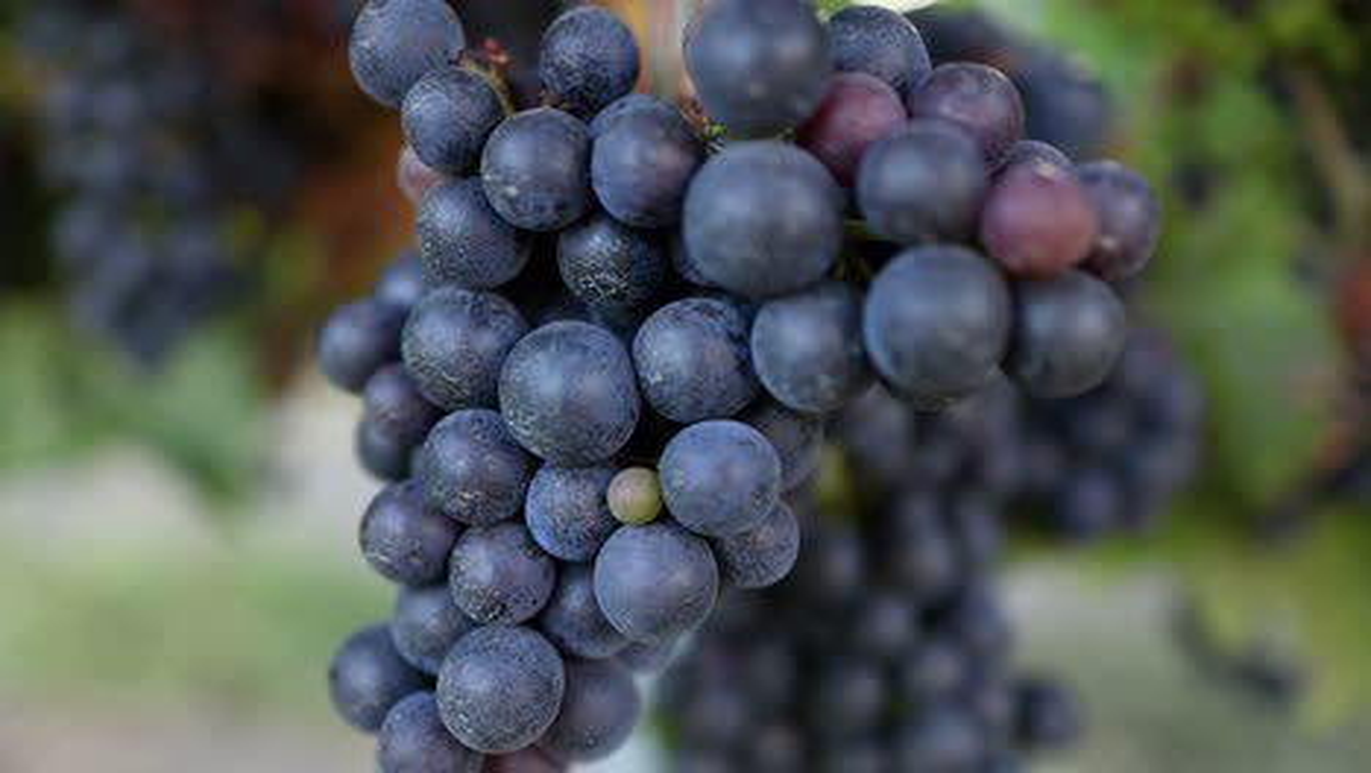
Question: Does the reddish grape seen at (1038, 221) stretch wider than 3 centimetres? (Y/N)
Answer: N.

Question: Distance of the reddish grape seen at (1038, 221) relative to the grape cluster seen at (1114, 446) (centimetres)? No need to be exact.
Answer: About 25 centimetres, straight-line.

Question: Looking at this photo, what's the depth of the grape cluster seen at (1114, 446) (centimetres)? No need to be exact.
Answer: The camera is 44 centimetres from the grape cluster seen at (1114, 446).

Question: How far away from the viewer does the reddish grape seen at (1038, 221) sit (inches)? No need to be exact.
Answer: 8 inches or so.

